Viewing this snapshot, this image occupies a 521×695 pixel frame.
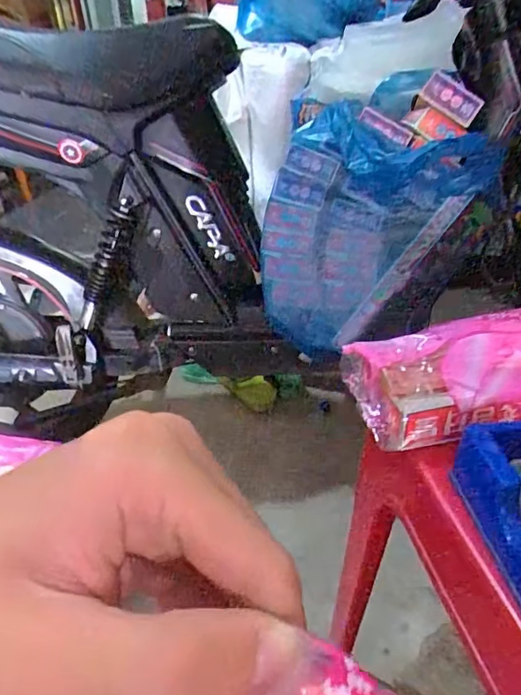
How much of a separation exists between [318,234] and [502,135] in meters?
0.298

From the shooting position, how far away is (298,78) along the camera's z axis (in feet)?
5.424

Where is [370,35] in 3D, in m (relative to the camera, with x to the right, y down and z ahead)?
(0.264, -0.753, 1.305)

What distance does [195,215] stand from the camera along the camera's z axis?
2.915ft

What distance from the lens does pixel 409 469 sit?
1.231 ft

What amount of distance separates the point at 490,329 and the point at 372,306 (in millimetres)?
462

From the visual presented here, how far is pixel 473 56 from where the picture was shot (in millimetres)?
940

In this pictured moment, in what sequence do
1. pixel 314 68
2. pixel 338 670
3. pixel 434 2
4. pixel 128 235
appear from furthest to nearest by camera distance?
pixel 314 68, pixel 434 2, pixel 128 235, pixel 338 670

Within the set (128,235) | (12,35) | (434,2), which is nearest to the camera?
(12,35)

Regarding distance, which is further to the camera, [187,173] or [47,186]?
[47,186]

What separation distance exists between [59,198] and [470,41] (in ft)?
5.399

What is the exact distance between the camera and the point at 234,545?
0.414 ft

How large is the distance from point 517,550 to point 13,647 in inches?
10.53

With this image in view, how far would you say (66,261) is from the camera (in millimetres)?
962

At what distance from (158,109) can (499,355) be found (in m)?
0.651

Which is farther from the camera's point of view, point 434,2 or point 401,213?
point 434,2

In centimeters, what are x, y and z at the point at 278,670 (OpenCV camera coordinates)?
(0.4, 6.9, 11.6)

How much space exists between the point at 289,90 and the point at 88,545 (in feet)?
5.778

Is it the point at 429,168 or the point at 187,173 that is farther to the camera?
the point at 187,173

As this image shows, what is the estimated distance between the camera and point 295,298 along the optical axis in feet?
2.927

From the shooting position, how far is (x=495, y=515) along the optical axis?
0.306 meters

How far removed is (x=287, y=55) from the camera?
1636 millimetres

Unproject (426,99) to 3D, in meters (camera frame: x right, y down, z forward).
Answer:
(0.254, -0.379, 0.827)
